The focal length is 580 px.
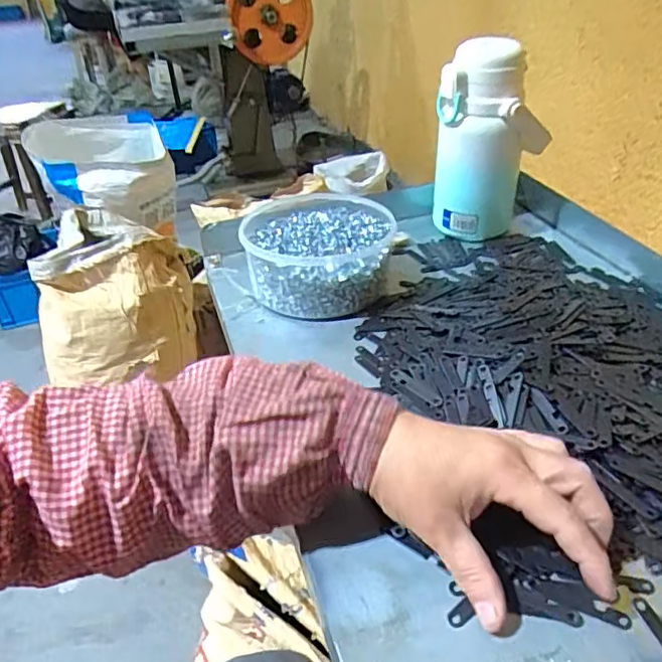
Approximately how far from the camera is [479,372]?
0.438 metres

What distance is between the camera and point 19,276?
1.881 metres

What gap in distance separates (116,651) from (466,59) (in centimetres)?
120.3

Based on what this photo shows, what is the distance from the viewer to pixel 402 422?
32.3 centimetres

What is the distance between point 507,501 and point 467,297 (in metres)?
0.270

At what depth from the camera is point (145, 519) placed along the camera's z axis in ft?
1.037

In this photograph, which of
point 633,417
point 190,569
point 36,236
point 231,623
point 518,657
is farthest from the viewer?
point 36,236

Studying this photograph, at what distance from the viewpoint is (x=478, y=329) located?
485 mm

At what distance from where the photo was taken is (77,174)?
1442 millimetres

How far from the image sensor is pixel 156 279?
4.005 ft

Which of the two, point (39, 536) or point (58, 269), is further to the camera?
point (58, 269)

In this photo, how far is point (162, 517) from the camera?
0.318 m

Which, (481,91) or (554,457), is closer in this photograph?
(554,457)

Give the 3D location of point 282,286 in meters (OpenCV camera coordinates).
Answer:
(-0.045, -0.041, 0.533)

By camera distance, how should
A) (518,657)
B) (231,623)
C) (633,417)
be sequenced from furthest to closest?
(231,623), (633,417), (518,657)

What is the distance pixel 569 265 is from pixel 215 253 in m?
0.383

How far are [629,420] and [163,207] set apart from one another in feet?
4.632

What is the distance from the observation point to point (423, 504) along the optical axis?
309mm

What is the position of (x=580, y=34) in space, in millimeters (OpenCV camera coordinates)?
(675, -803, 1574)

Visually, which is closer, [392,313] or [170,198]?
[392,313]

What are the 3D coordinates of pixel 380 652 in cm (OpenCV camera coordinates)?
(2.5, 16.3, 29.4)

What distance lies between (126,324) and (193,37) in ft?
4.456

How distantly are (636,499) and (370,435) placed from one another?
0.175m
